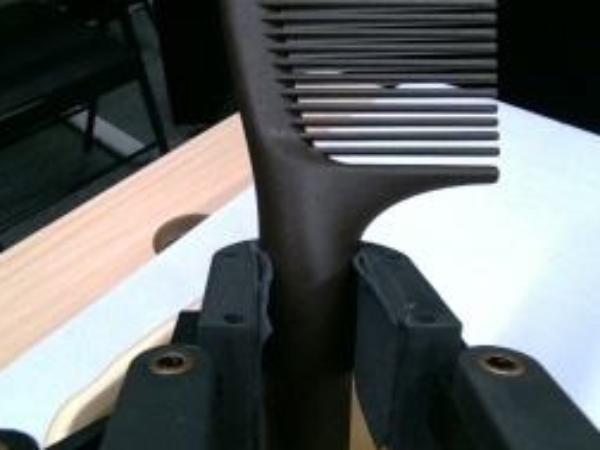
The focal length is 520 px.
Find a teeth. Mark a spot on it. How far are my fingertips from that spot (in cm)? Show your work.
Where the fingertips would meet: at (318, 315), depth ≈ 11.2 cm
Teeth: at (384, 65), depth ≈ 10.4 cm
Forward = object depth - fingertip depth = 10.4 - 11.2 = -0.8 cm
Right of the fingertips ≈ 1.3 cm
Down from the fingertips ≈ -5.1 cm
Straight-line distance = √(forward² + right² + down²) = √((-0.8)² + 1.3² + (-5.1)²) = 5.3 cm
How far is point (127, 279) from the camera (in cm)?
28.3
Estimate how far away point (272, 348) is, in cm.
10.3
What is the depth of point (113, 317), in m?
0.27
